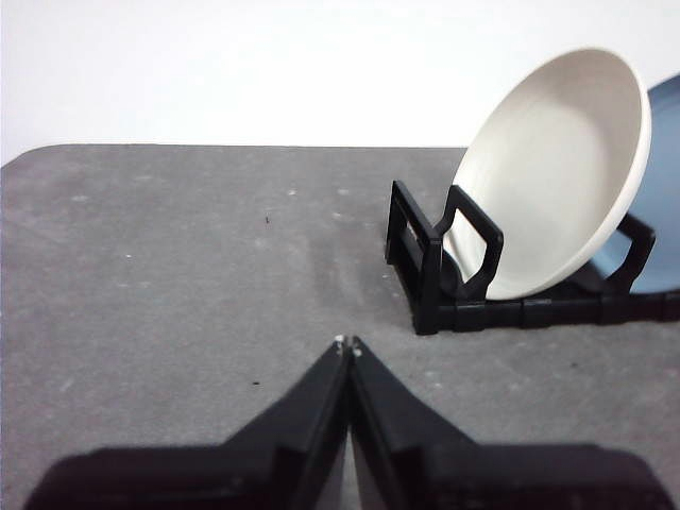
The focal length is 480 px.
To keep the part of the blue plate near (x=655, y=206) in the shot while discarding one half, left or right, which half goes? left
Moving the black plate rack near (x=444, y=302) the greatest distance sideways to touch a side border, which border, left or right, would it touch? left
